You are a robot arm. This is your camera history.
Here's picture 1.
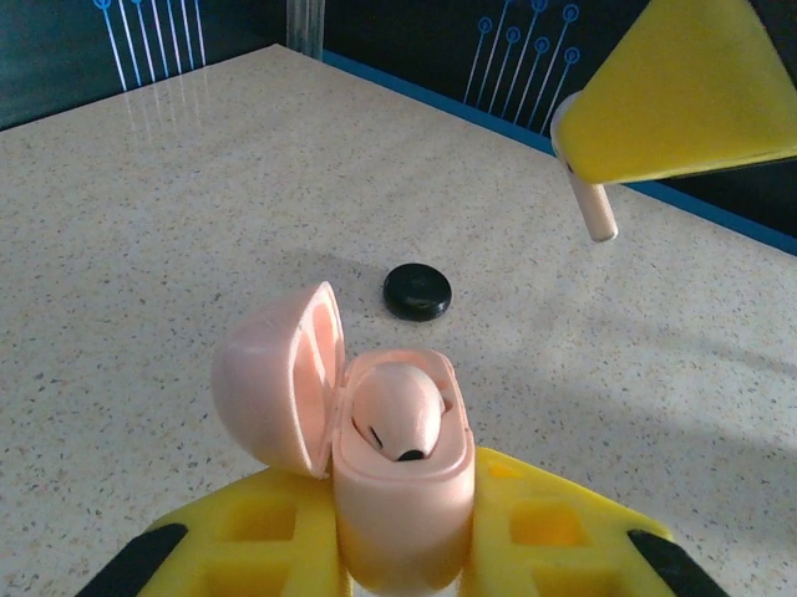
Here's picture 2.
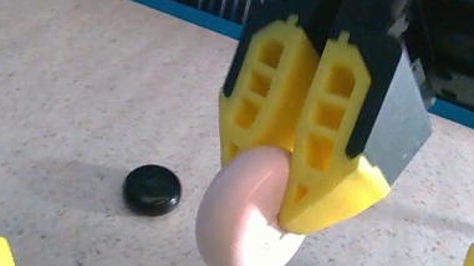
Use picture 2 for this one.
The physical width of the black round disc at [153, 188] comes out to 4.8 cm.
